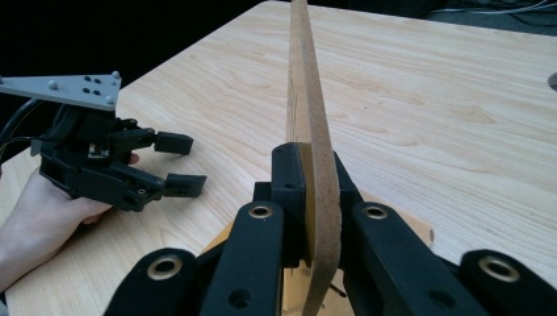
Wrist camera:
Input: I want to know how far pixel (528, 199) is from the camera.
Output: 21.8 cm, roughly.
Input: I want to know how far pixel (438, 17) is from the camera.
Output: 157.2 cm, roughly.
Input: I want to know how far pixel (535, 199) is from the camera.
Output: 21.7 cm, roughly.
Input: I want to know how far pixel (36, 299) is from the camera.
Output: 25.8 cm, roughly.
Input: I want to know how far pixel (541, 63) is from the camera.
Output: 31.1 cm, roughly.
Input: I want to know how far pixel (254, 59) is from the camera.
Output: 45.6 cm, roughly.
